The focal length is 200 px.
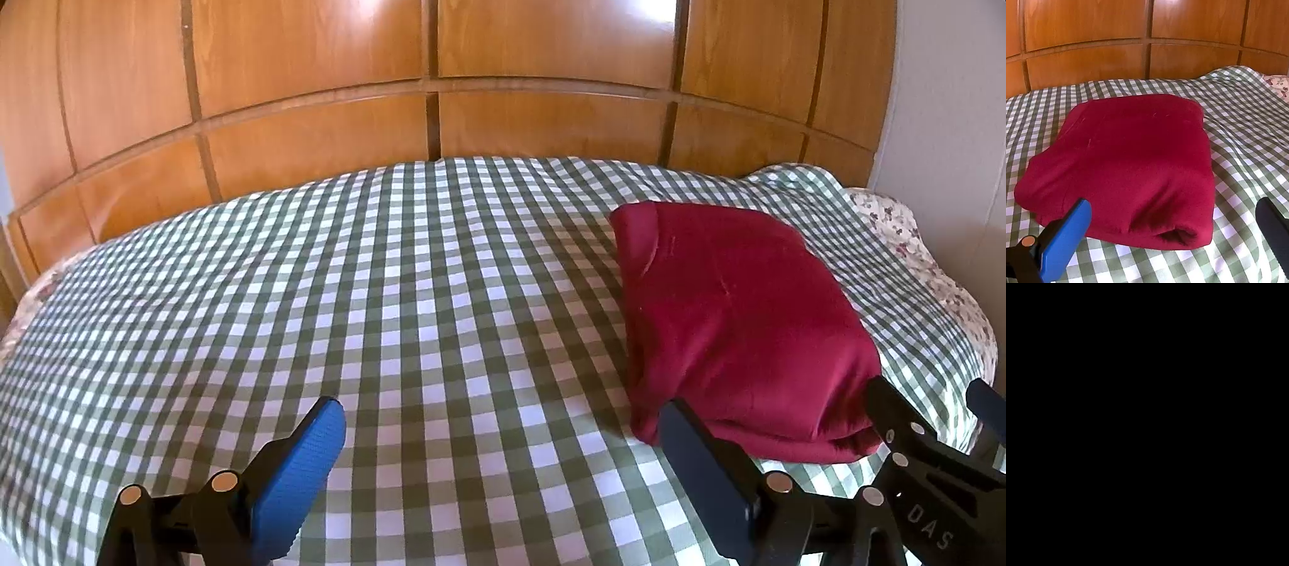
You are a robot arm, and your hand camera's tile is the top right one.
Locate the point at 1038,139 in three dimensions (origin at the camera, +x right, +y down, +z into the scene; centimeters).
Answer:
(-21.2, -0.5, 35.1)

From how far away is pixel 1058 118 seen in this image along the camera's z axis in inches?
16.31

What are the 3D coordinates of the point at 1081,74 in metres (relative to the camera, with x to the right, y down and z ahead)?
(-0.207, -0.204, 0.578)

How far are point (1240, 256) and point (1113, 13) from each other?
62.9cm

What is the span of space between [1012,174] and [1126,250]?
0.732ft

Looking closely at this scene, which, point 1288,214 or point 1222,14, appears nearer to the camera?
point 1288,214

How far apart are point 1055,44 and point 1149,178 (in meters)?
0.517

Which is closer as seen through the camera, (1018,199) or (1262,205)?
(1262,205)

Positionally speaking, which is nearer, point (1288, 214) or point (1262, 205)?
point (1262, 205)

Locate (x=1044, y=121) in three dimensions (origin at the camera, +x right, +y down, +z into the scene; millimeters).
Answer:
(-229, -45, 404)

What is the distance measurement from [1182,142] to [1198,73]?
1.846ft

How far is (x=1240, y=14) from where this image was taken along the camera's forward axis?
607mm

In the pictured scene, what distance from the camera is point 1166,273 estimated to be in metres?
0.171

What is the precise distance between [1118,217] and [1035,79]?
54.2 cm

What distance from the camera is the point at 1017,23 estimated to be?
41.4 centimetres

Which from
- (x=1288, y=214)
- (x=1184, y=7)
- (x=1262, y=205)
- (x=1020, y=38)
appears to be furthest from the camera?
(x=1184, y=7)

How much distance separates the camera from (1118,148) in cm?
22.3

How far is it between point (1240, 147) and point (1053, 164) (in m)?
0.313

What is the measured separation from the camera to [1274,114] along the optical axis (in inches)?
19.38

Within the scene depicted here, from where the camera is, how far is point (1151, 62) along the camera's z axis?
2.083 ft

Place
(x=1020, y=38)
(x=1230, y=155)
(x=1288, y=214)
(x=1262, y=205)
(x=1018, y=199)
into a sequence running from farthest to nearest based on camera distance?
(x=1020, y=38) > (x=1230, y=155) > (x=1288, y=214) > (x=1018, y=199) > (x=1262, y=205)

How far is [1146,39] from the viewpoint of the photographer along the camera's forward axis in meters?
0.583

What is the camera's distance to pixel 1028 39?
45.5 cm
